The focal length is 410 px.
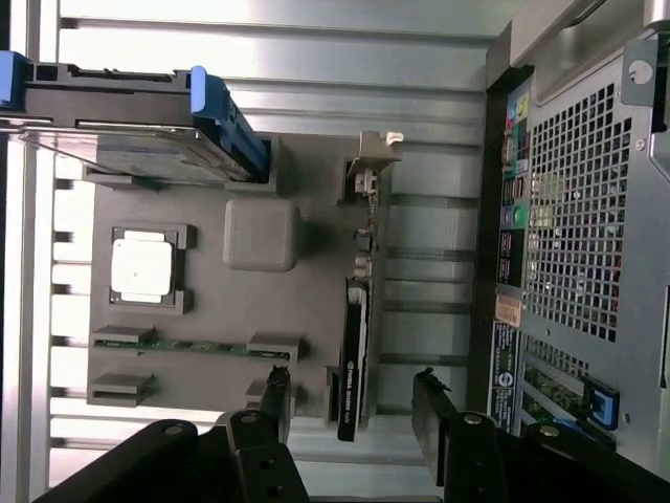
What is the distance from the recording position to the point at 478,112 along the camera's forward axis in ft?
1.00

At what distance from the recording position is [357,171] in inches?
9.15

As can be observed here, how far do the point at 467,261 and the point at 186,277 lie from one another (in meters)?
0.21

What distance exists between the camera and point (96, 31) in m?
0.31

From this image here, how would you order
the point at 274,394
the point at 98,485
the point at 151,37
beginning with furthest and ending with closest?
1. the point at 151,37
2. the point at 274,394
3. the point at 98,485

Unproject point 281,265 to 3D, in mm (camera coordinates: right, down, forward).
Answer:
(-21, 4, 165)

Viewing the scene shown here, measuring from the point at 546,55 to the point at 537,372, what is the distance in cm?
19.5

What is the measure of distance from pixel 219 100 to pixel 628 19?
17.0cm

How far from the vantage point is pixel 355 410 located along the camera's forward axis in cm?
23.4

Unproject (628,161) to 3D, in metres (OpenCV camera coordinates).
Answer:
(0.119, -0.038, 0.164)

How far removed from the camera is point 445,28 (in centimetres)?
30.3

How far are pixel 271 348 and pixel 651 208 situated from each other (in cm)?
22.4

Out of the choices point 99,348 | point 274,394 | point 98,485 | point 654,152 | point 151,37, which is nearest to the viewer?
point 98,485

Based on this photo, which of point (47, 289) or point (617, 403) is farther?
point (47, 289)

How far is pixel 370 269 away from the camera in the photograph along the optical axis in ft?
0.74

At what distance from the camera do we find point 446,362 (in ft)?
1.02

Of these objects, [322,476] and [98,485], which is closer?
[98,485]

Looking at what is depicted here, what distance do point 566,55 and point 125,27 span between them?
307 mm

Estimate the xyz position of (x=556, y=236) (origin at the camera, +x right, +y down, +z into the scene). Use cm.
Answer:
(11.9, -1.1, 21.8)

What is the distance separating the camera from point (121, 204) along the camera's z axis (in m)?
0.30

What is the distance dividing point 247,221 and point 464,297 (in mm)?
203

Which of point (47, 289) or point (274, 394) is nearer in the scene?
point (274, 394)

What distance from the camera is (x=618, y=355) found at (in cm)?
16.5
